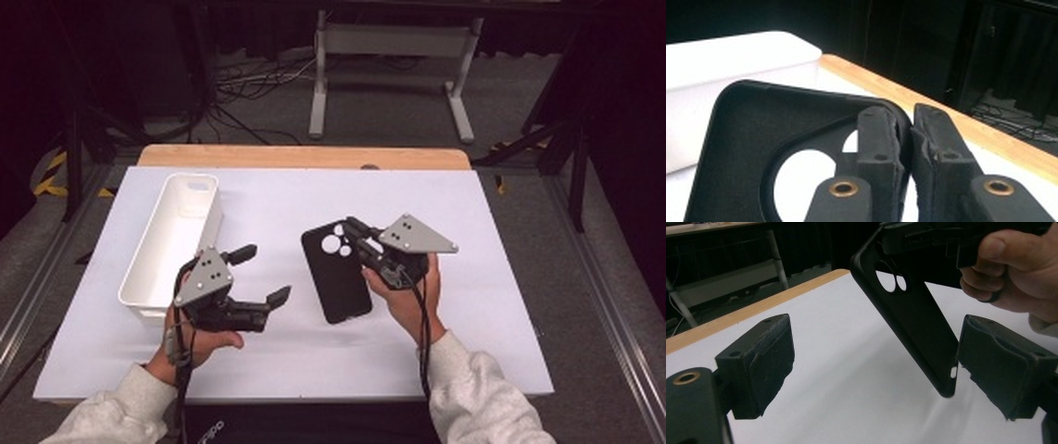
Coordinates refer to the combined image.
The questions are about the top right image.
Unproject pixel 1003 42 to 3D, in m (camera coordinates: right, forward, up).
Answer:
(0.811, 1.958, 0.396)

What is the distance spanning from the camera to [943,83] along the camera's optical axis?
1.639 meters

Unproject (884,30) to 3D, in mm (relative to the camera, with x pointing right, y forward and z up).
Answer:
(101, 1555, 361)

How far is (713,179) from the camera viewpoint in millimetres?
104

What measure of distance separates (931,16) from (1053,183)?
1.255 meters

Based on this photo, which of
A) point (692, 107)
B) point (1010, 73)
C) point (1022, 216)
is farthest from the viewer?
point (1010, 73)

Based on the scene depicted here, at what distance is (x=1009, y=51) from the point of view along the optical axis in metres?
2.001

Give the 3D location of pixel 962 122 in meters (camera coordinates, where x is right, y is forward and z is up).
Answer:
(0.152, 0.520, -0.018)

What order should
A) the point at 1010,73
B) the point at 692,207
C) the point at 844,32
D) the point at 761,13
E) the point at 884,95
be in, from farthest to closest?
the point at 1010,73
the point at 844,32
the point at 761,13
the point at 884,95
the point at 692,207

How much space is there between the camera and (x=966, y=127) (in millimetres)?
508

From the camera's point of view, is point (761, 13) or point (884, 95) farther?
point (761, 13)

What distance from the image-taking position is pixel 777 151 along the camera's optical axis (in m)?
0.106

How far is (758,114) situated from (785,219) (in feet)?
0.713

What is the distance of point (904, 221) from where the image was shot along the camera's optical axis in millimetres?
313

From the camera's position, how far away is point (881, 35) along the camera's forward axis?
1565 mm

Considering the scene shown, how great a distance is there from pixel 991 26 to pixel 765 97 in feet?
4.978

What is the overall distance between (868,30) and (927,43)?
29.1 cm

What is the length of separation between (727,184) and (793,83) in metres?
0.279

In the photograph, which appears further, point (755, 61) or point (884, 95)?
point (884, 95)

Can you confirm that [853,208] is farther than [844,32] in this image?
No

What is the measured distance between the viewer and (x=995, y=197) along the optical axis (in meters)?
0.065

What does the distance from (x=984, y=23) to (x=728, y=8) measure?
101.8cm

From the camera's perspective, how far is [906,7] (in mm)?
1610
